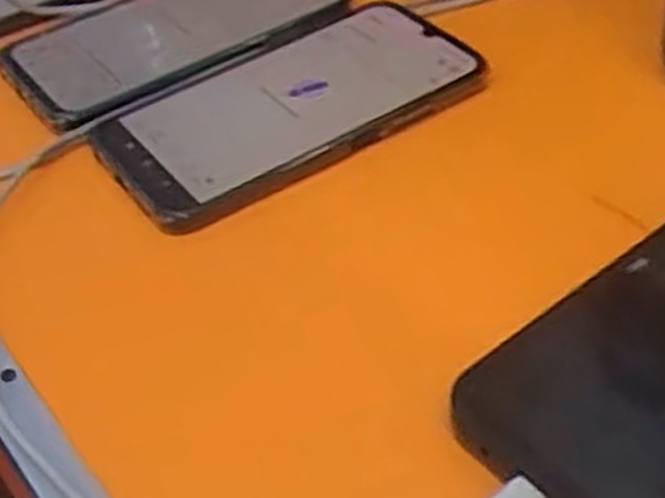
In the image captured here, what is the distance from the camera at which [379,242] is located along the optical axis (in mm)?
429

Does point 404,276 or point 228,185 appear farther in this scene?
point 404,276

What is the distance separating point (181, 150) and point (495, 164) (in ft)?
0.481

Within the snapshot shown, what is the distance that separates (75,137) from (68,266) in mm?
56

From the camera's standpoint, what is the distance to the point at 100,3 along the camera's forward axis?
1.619ft

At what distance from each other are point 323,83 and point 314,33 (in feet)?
0.127

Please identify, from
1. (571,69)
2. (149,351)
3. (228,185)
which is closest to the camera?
(228,185)

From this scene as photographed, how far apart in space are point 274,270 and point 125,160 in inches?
3.10

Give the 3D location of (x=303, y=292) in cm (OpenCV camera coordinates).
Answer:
(-1.3, 1.9, 42.5)

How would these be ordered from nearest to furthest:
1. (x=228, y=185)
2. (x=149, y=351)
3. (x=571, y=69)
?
(x=228, y=185) → (x=149, y=351) → (x=571, y=69)

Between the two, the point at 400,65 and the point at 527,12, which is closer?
the point at 400,65

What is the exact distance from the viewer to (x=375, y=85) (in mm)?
437

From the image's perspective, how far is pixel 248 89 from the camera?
1.393 ft

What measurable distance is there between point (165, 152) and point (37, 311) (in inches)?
3.77

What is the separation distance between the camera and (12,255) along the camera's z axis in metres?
0.417

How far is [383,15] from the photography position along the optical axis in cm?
47.5

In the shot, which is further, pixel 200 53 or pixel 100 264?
pixel 200 53

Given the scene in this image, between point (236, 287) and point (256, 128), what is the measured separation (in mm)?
69

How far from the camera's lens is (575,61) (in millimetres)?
490

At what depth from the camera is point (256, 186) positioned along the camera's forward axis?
15.50 inches

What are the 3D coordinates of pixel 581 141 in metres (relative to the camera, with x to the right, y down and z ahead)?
(0.118, -0.051, 0.477)

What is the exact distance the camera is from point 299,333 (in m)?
0.435

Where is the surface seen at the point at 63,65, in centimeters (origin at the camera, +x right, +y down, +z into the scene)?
(-12.6, -8.6, 45.0)
